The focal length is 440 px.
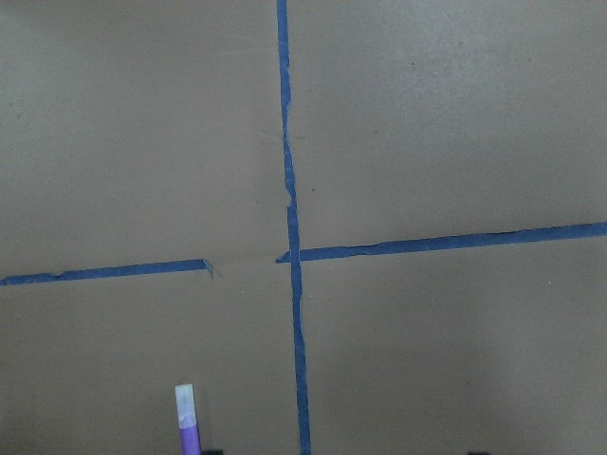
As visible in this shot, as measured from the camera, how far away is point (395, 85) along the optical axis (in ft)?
1.248

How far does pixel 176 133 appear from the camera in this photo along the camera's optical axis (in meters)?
0.439

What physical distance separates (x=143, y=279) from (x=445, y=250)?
0.285m

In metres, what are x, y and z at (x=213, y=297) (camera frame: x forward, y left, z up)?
(0.408, 0.085, -0.066)

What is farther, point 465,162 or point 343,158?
point 343,158

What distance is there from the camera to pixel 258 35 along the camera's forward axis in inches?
16.71

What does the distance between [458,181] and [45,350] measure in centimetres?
44.2

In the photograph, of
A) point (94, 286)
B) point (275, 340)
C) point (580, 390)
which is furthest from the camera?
point (94, 286)

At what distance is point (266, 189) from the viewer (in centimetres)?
40.5

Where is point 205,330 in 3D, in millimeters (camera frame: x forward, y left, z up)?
(407, 92, -97)

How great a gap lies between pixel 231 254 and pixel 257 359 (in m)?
0.098

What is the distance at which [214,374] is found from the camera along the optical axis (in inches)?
15.74

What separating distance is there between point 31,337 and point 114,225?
154mm

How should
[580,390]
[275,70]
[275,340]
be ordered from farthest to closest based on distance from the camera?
1. [275,70]
2. [275,340]
3. [580,390]

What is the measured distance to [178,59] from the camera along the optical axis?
1.470 ft

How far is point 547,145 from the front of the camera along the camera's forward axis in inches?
13.40

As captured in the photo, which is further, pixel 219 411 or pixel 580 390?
pixel 219 411

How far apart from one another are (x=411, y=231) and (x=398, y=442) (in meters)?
0.169

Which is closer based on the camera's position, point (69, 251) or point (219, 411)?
point (219, 411)

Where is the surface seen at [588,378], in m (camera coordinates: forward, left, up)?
(0.316, -0.205, -0.111)

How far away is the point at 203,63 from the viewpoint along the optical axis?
0.439m

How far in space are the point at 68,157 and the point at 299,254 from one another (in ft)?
0.931

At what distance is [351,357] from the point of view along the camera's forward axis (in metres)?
0.367
